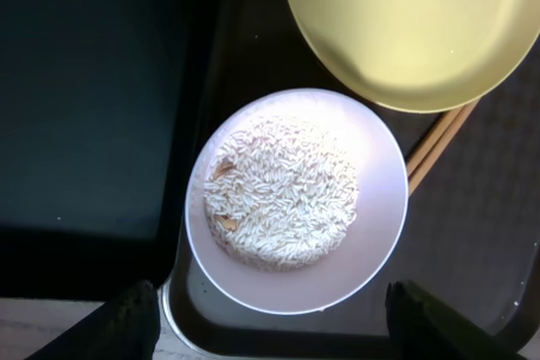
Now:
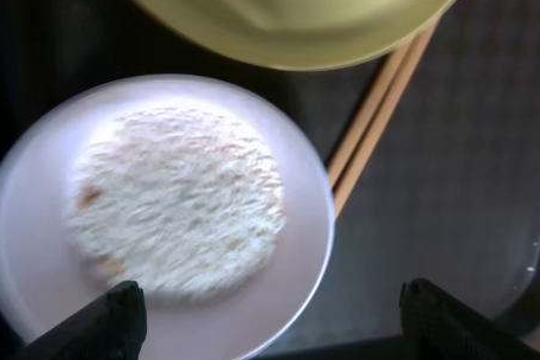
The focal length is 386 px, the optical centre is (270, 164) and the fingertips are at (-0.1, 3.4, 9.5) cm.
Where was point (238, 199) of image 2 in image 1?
[329, 193]
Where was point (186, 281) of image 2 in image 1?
[280, 247]
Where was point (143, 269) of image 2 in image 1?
[252, 231]
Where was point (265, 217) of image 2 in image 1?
[343, 211]
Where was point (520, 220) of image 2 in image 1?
[513, 261]
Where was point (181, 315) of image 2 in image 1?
[270, 273]
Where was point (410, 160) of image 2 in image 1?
[444, 195]
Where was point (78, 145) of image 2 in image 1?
[229, 130]
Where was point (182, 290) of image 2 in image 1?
[275, 254]
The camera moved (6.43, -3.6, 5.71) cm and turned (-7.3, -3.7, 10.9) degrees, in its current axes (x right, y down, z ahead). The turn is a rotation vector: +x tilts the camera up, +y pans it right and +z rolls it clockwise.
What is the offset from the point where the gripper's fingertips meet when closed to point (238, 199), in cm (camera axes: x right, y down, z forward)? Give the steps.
Match in image 1: (329, 193)
Lens distortion: small
With the camera's turn undone = (329, 193) rotated by (7.3, 3.7, -10.9) degrees = (355, 130)
Parallax in x = 355 - 238 = 117 px
Pixels from centre = 355 - 270 = 85 px
Depth = (focal length * move right - pixels from centre * move ahead) / parallax = (386 * 6.43 - 85 * 5.71) / 117 = (2481.98 - 485.35) / 117 = 1996.63 / 117 = 17.1 cm
Right of the camera = (x - centre x) * depth / focal length = (238 - 270) * 17.1 / 386 = -1.4 cm
Down from the camera = (y - centre y) * depth / focal length = (199 - 164) * 17.1 / 386 = 1.6 cm
Offset = (right, down, depth) - fingertips = (-1.4, 1.6, 17.1) - (-0.1, 3.4, 9.5) = (-1.3, -1.8, 7.6) cm
Would closing now pinch that exact spot? no
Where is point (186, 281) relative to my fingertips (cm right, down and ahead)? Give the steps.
Match in image 1: (280, 247)
Lens distortion: small
With the camera's turn undone = (280, 247) rotated by (7.3, 3.7, -10.9) degrees = (315, 192)
Parallax in x = 315 - 186 = 129 px
Pixels from centre = 315 - 270 = 45 px
Depth = (focal length * move right - pixels from centre * move ahead) / parallax = (386 * 6.43 - 45 * 5.71) / 129 = (2481.98 - 256.95) / 129 = 2225.03 / 129 = 17.2 cm
Right of the camera = (x - centre x) * depth / focal length = (186 - 270) * 17.2 / 386 = -3.7 cm
Down from the camera = (y - centre y) * depth / focal length = (281 - 164) * 17.2 / 386 = 5.2 cm
Offset = (right, down, depth) - fingertips = (-3.7, 5.2, 17.2) - (-0.1, 3.4, 9.5) = (-3.6, 1.8, 7.7) cm
Would closing now pinch that exact spot? no
